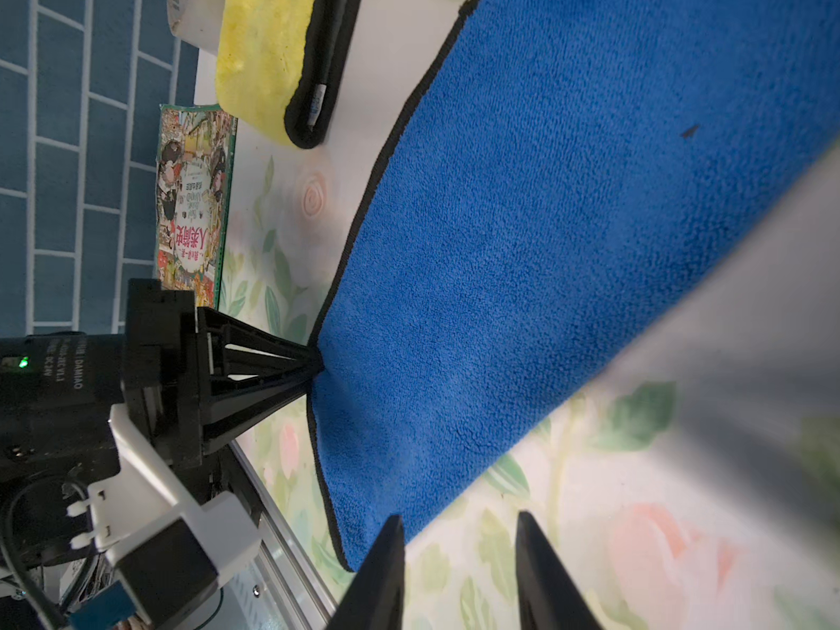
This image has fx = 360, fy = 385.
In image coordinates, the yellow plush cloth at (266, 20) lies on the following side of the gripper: left.
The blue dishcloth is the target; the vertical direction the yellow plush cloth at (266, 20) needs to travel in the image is down.
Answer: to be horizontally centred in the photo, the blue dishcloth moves left.
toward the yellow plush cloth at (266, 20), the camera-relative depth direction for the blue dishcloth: farther
